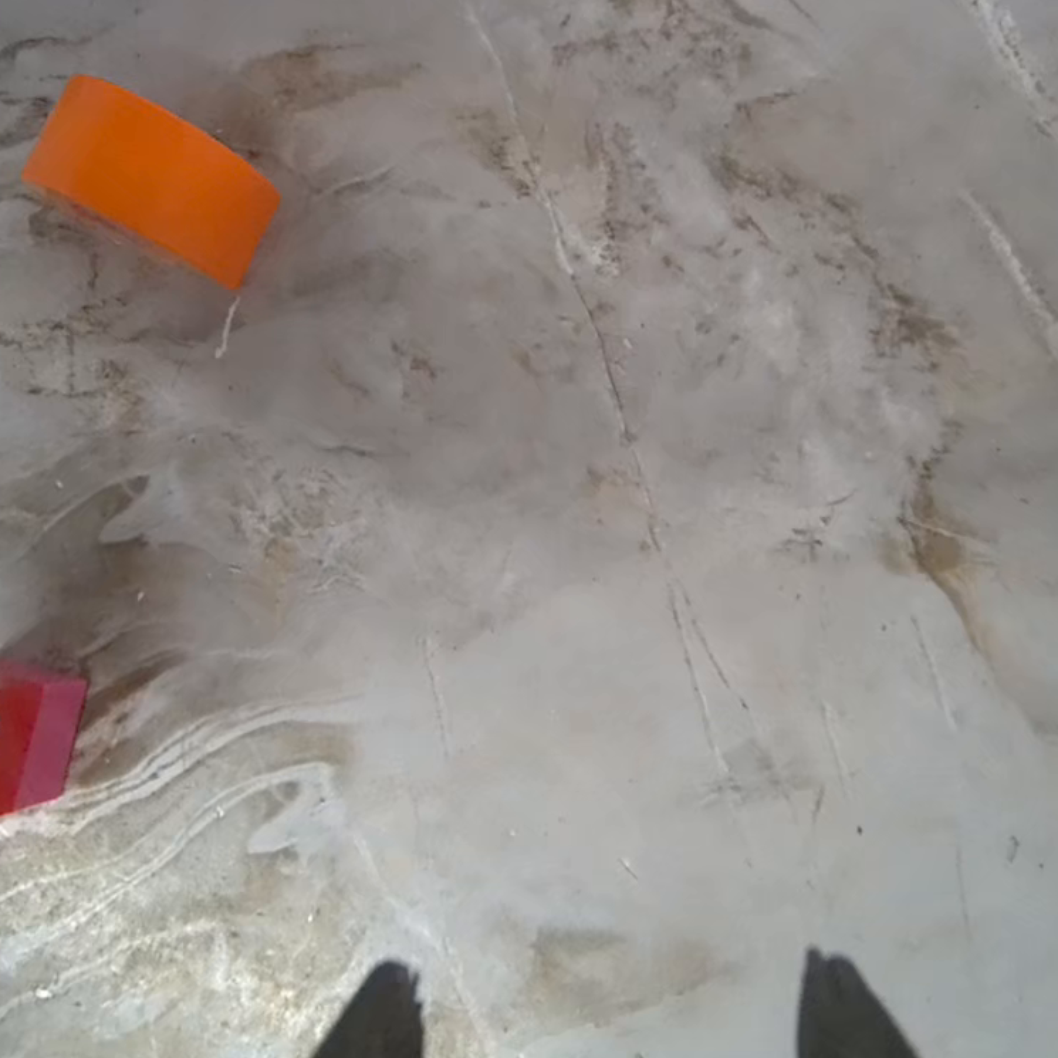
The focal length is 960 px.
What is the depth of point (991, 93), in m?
0.29
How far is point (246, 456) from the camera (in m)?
0.28
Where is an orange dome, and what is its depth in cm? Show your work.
Pixel: (152, 181)
Endpoints: (128, 234), (187, 121)
Apparent size = √((187 - 128)² + (234 - 121)²) = 127 px
Real size ≈ 3.3 cm
Depth = focal length · real size / apparent size = 960 · 3.3 / 127 = 24.9 cm
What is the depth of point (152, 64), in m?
0.30
